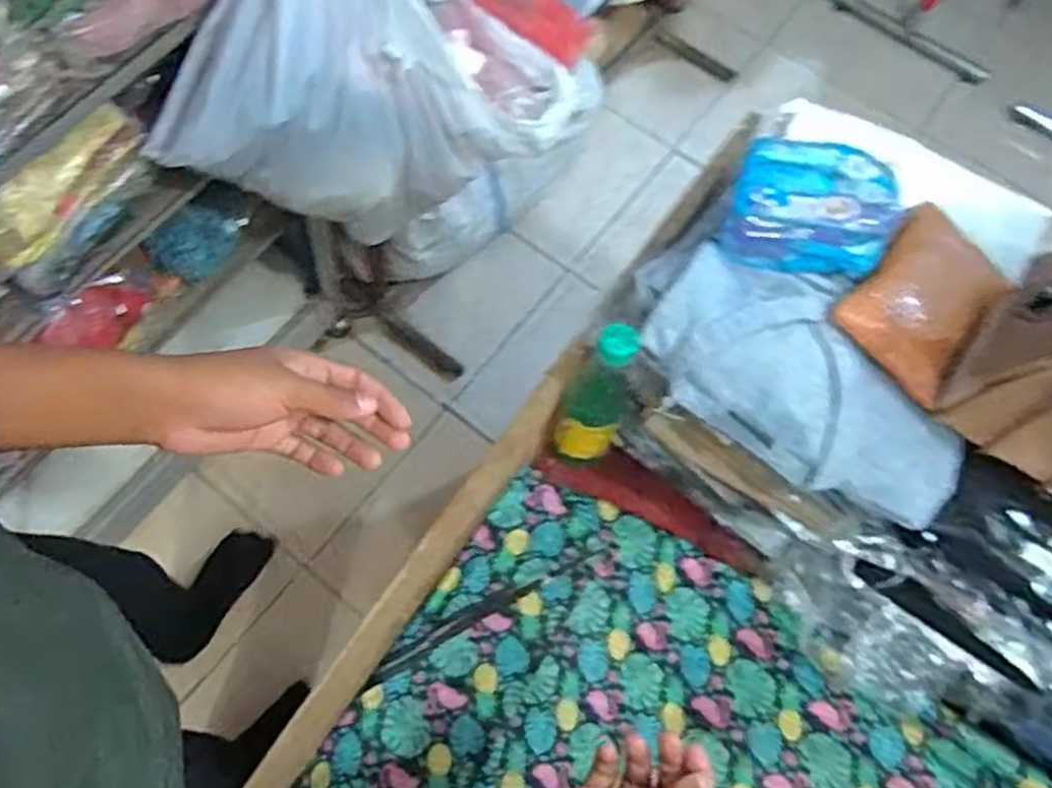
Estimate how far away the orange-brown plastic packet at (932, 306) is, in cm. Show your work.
Edge pixels: (975, 245), (879, 366)
Physical size ~ 13.1 cm
Size in the image = sqrt((975 - 879)**2 + (366 - 245)**2) = 154 px
Focal length ~ 820 px
Depth = focal length * physical size / size in the image = 820 * 13.1 / 154 = 69.8 cm
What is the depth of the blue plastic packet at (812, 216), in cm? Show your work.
Edge pixels: (726, 211), (905, 211)
Physical size ~ 15.5 cm
Size in the image = 905 - 726 = 179 px
Depth = focal length * physical size / size in the image = 820 * 15.5 / 179 = 71.0 cm
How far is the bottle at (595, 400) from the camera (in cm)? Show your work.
Edge pixels: (628, 325), (569, 460)
Physical size ~ 14.1 cm
Size in the image = sqrt((628 - 569)**2 + (460 - 325)**2) = 147 px
Depth = focal length * physical size / size in the image = 820 * 14.1 / 147 = 78.7 cm
